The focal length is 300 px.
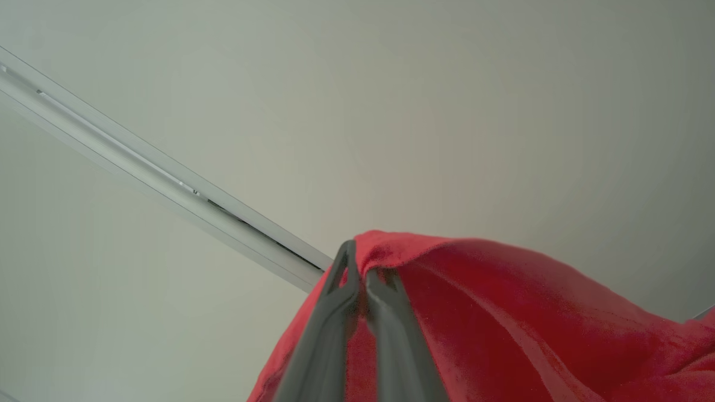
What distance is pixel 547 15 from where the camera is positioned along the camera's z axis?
0.799ft

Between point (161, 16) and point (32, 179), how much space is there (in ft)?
1.171

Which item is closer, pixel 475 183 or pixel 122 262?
pixel 475 183

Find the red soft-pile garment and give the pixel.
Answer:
(517, 331)

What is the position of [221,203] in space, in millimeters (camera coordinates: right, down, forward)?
(-182, 4, 398)

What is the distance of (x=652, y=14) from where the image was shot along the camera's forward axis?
0.742 ft

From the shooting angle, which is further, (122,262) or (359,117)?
(122,262)

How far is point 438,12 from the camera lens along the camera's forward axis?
0.261 metres

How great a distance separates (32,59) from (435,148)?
1.730 feet

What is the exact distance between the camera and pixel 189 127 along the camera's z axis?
360mm

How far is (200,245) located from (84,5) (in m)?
0.322

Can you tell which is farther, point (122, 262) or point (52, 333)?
point (52, 333)

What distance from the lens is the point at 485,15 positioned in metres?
0.254

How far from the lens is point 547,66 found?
0.847 feet

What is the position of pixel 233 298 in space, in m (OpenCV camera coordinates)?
(-0.188, 0.148, 0.451)

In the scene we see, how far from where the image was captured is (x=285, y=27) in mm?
294

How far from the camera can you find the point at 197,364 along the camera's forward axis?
1.728 ft

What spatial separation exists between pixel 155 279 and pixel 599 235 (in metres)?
0.606
